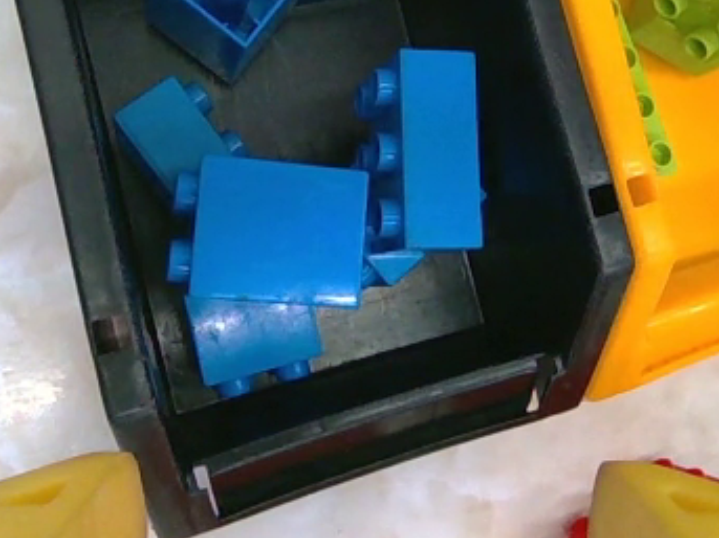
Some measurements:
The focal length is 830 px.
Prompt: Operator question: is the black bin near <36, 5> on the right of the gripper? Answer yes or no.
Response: No

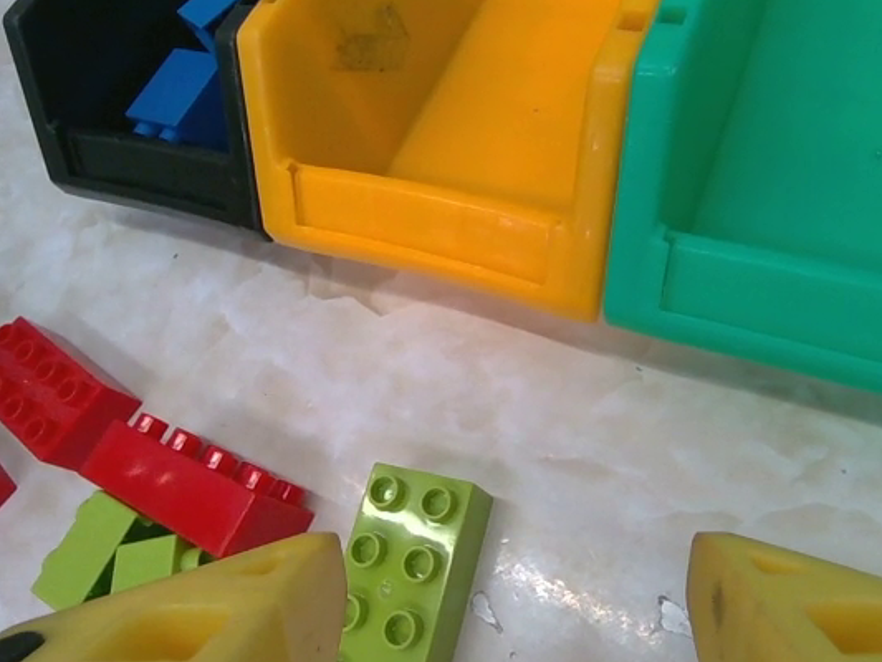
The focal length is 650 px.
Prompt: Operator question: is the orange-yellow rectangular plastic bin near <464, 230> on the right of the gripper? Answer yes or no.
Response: No

